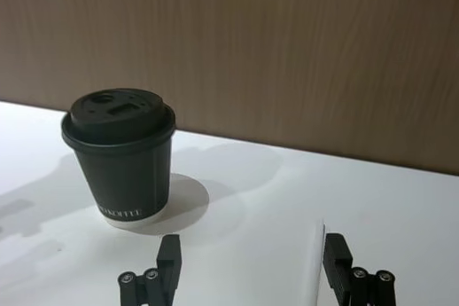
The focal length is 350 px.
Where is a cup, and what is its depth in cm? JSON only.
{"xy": [118, 129], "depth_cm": 25.0}
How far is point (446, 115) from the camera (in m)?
0.36
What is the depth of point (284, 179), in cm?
38.0
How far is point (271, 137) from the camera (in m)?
0.44
